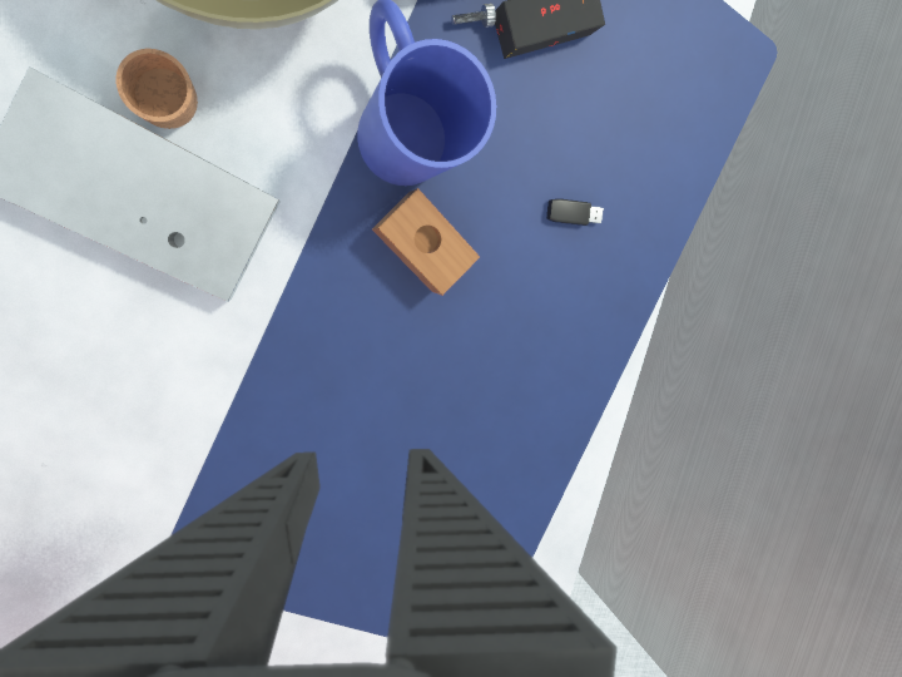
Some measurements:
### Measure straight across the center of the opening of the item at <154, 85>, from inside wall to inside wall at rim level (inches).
1.4in.

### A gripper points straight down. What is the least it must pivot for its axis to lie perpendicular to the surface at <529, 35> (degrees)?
0 degrees.

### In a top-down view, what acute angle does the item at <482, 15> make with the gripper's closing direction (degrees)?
10 degrees.

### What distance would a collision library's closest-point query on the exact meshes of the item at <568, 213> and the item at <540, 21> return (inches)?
4.2in.

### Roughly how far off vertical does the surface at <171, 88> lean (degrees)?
90 degrees.

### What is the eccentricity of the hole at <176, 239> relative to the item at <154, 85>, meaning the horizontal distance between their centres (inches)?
3.5in.

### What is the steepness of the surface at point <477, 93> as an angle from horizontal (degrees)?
90 degrees.

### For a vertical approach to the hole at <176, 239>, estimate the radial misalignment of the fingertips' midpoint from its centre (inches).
4.4in.

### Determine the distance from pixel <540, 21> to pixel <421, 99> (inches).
3.9in.

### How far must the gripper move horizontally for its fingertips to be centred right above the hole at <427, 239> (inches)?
3.9in.

